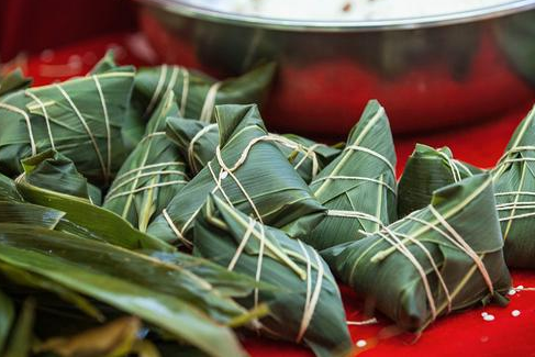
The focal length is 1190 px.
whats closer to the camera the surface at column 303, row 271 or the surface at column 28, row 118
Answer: surface at column 303, row 271
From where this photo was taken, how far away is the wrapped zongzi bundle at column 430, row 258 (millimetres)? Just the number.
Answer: 628
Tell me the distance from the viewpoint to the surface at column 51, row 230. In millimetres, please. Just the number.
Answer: 636
